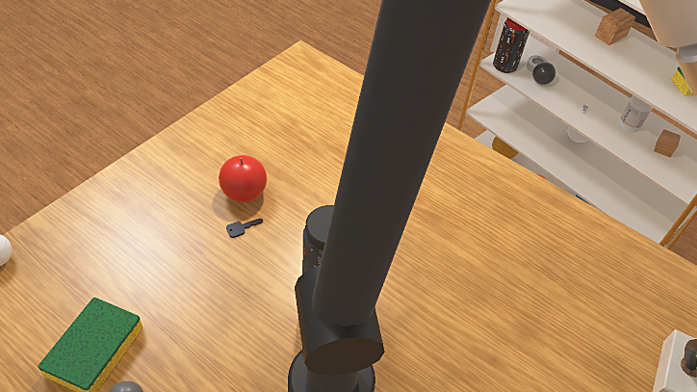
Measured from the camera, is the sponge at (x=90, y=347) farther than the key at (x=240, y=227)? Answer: No.
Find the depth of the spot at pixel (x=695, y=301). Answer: 84.1 centimeters.
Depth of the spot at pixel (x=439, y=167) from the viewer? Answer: 97.1 centimeters.
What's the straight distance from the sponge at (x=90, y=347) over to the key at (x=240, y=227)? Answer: 24.1 centimeters.
